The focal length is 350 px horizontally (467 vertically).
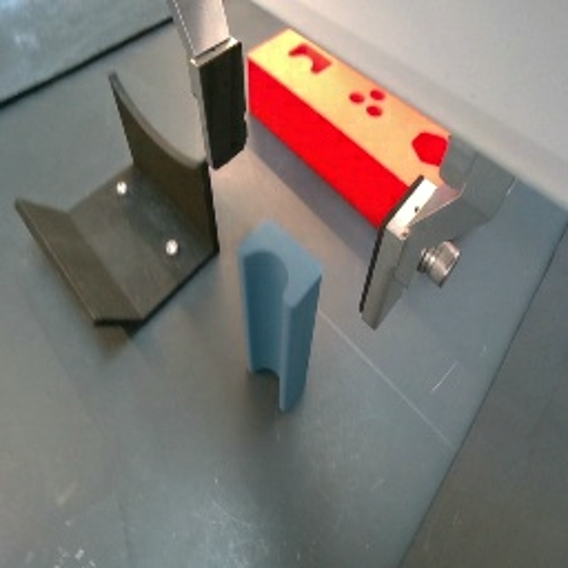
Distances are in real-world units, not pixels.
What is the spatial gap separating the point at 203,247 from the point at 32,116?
250 millimetres

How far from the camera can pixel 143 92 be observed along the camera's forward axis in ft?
1.306

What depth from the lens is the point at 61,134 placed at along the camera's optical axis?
1.186 ft

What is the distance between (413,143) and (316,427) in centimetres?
19.3

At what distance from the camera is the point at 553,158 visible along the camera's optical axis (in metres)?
0.060

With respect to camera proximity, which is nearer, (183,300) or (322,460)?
(322,460)

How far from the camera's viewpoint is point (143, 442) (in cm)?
22.4

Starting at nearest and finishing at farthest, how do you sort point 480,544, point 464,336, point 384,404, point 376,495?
1. point 480,544
2. point 376,495
3. point 384,404
4. point 464,336

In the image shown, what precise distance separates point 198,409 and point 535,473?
19.8 cm

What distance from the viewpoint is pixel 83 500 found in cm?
20.8

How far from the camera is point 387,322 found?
26.8 centimetres

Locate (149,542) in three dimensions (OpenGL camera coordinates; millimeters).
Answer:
(-74, -113, -199)

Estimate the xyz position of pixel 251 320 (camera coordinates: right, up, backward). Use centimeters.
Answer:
(-1.5, -1.6, -20.4)

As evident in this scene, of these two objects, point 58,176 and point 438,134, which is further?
point 58,176

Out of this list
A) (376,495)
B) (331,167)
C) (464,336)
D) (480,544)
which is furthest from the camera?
(331,167)

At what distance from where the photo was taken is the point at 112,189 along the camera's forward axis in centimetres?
31.6

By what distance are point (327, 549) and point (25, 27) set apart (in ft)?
1.617

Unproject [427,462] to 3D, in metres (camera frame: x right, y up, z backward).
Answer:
(0.097, -0.087, -0.222)

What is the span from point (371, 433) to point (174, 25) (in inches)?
18.19

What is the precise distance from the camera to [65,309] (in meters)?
0.268

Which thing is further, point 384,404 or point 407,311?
point 407,311

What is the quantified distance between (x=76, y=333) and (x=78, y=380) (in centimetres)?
3.0

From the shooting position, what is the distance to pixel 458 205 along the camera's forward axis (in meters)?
0.093
